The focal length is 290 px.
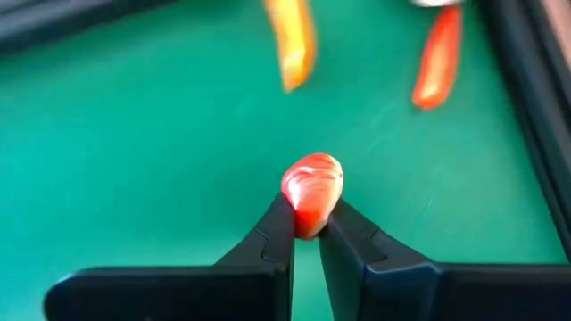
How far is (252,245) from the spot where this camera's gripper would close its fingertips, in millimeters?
46

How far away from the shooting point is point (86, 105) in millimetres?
175

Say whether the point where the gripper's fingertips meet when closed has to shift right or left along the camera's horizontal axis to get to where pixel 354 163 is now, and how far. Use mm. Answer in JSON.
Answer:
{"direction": "right", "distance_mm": 33}

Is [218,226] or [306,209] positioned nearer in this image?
[306,209]

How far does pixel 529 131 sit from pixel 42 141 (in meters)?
0.30

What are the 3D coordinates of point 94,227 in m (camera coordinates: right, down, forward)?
(-0.114, 0.040, 0.172)

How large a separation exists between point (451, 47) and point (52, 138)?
0.25 m

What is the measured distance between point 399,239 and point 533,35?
142 millimetres

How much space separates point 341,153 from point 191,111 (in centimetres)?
9.5

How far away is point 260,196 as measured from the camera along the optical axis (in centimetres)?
17.5

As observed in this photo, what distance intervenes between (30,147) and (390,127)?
221 mm

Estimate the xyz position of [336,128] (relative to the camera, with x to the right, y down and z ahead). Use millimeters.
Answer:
(32, -20, 180)

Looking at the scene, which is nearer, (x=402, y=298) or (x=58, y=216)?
(x=402, y=298)

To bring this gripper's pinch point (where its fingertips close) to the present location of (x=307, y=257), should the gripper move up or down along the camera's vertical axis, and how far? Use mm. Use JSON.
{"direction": "down", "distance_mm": 41}

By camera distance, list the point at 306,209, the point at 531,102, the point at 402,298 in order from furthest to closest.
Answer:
1. the point at 531,102
2. the point at 306,209
3. the point at 402,298

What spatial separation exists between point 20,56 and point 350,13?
0.668 ft

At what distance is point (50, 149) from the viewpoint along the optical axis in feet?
0.57

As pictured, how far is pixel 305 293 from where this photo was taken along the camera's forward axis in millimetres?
177

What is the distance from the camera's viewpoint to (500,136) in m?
0.18

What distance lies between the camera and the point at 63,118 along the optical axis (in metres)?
0.17

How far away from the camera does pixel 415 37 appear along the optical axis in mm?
179

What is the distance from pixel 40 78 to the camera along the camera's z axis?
0.18m

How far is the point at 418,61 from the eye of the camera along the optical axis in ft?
0.59

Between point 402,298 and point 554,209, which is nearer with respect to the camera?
point 402,298

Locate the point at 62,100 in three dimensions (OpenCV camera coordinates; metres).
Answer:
(-0.135, -0.037, 0.175)

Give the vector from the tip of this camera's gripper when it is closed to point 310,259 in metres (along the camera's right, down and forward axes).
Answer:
(0.006, 0.043, 0.070)

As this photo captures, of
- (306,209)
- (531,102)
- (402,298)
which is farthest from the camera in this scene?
(531,102)
